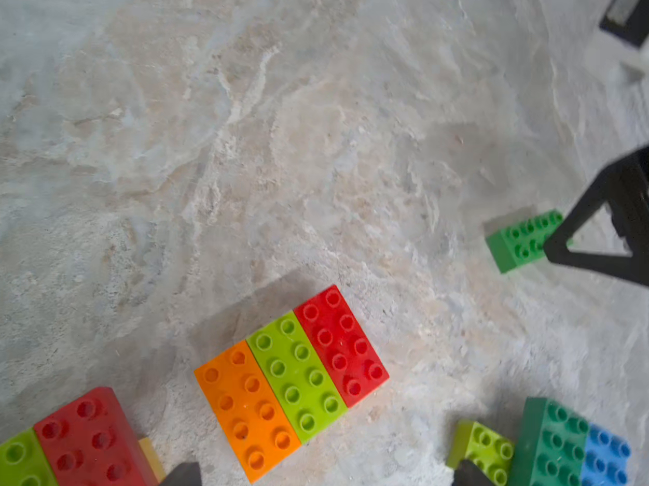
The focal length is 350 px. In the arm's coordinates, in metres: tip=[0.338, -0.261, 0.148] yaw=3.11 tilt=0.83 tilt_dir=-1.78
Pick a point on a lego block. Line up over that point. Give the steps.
Lego block: pixel (304, 388)
Going straight down, the gripper lands at: (292, 440)
Error right in the picture ≈ 0.005 m
Error up in the picture ≈ 0.024 m
Picture right, in the arm's axes = (cos(yaw), sin(yaw)) = (cos(3.11), sin(3.11)) = (-1.000, 0.032)
Picture up, in the arm's axes = (-sin(yaw), cos(yaw)) = (-0.032, -1.000)
Move = error right × picture right + error up × picture up = 0.005 × (-1.000, 0.032) + 0.024 × (-0.032, -1.000) = (-0.006, -0.024) m
Goal = tip + move = (0.338, -0.261) + (-0.006, -0.024) = (0.332, -0.285) m
Length of the move = √((-0.006)² + (-0.024)²) = 0.025 m
Lined up to begin with (within 0.02 m)? 0.025 ≥ 0.02, so no
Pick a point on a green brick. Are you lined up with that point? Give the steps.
Green brick: pixel (10, 483)
Going straight down, the gripper lands at: (292, 440)
Error right in the picture ≈ -0.128 m
Error up in the picture ≈ -0.015 m
Picture right, in the arm's axes = (cos(yaw), sin(yaw)) = (cos(3.11), sin(3.11)) = (-1.000, 0.032)
Picture up, in the arm's axes = (-sin(yaw), cos(yaw)) = (-0.032, -1.000)
Move = error right × picture right + error up × picture up = -0.128 × (-1.000, 0.032) + (-0.015) × (-0.032, -1.000) = (0.128, 0.011) m
Goal = tip + move = (0.338, -0.261) + (0.128, 0.011) = (0.466, -0.250) m
Length of the move = √(0.128² + 0.011²) = 0.128 m
Lined up (within 0.02 m)? 0.128 ≥ 0.02, so no
